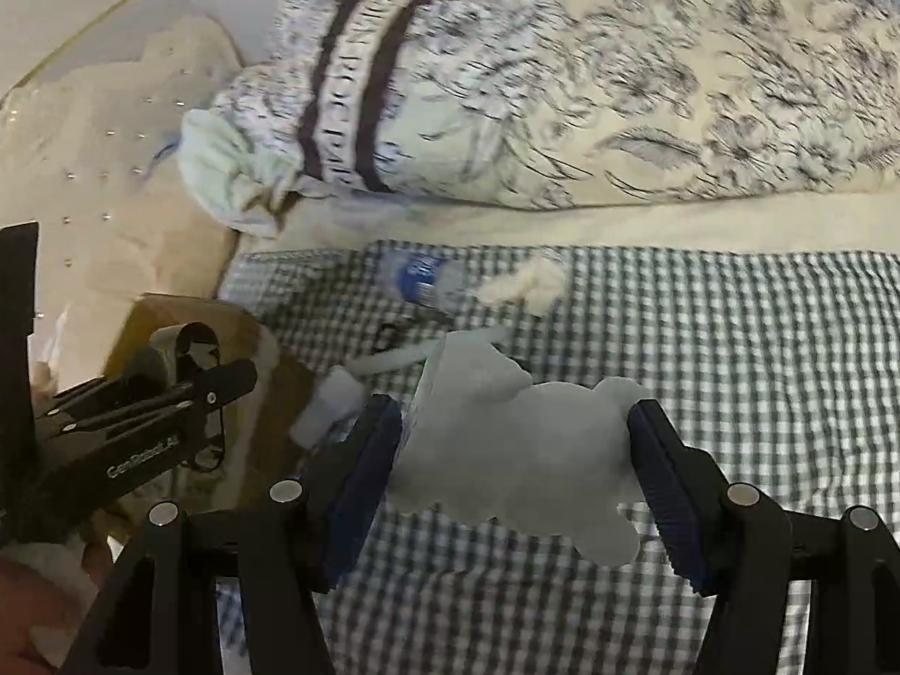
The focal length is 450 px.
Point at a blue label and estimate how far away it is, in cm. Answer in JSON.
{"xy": [421, 271], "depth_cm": 48.2}
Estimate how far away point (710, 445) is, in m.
0.351
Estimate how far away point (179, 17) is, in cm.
102.4
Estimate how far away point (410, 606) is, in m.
0.310
